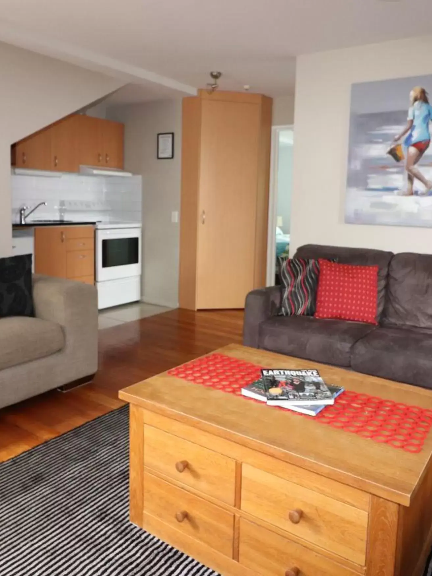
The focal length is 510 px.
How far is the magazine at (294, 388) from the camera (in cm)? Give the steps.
Endpoints: (266, 398), (336, 397)
Physical size ≈ 25.8 cm
Apparent size = √((336 − 266)² + (398 − 397)²) = 70 px
Distance = focal length × physical size / apparent size = 510 × 25.8 / 70 = 188.0 cm
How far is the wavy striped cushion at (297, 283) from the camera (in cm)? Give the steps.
Endpoints: (299, 258), (299, 315)
Physical size ≈ 38.1 cm
Apparent size = 315 − 258 = 57 px
Distance = focal length × physical size / apparent size = 510 × 38.1 / 57 = 340.9 cm
